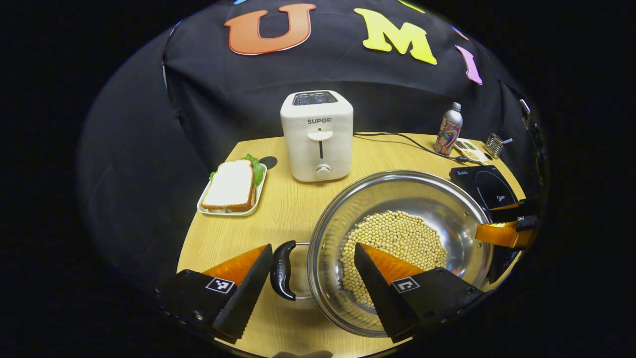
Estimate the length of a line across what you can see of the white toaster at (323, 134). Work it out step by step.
Actual size ~ 10.7 cm
Endpoints: (284, 138), (352, 132)
Size in the image = sqrt((352 - 284)**2 + (138 - 132)**2) = 68 px
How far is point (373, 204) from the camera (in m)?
0.221
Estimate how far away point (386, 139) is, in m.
0.428
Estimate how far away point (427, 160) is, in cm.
34.3
